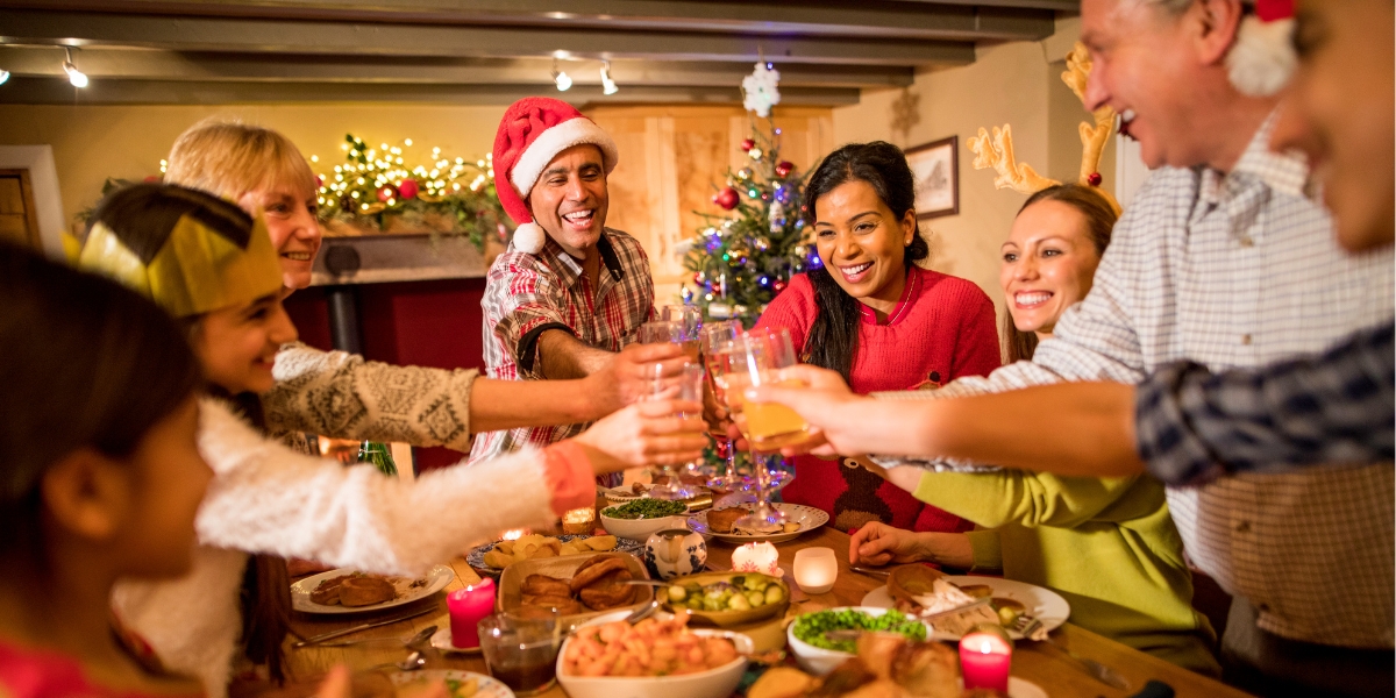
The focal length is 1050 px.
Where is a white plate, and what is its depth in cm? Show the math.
Location: (1001, 588)
Opposite edges: (864, 596), (1068, 605)
Apparent size = √((1068 - 864)² + (605 - 596)²) = 204 px
Physical size ≈ 24.0 cm
Distance from the camera = focal length · physical size / apparent size = 1050 · 24.0 / 204 = 123.5 cm
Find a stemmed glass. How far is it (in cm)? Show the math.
Location: (762, 414)
Opposite edges: (761, 329), (767, 529)
Apparent size = √((767 - 761)² + (529 - 329)²) = 200 px
Physical size ≈ 23.4 cm
Distance from the camera = focal length · physical size / apparent size = 1050 · 23.4 / 200 = 122.8 cm
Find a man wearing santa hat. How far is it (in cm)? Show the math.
Location: (563, 268)
Opposite edges: (549, 98), (571, 435)
Apparent size = √((571 - 549)² + (435 - 98)²) = 338 px
Physical size ≈ 64.6 cm
Distance from the camera = focal length · physical size / apparent size = 1050 · 64.6 / 338 = 200.7 cm
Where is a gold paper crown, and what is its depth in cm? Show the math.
Location: (186, 256)
Opposite edges: (84, 243), (279, 268)
Apparent size = √((279 - 84)² + (268 - 243)²) = 197 px
Physical size ≈ 19.9 cm
Distance from the camera = focal length · physical size / apparent size = 1050 · 19.9 / 197 = 106.1 cm
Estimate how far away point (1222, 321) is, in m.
1.153
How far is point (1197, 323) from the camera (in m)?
1.176
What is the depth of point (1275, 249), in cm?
111.0
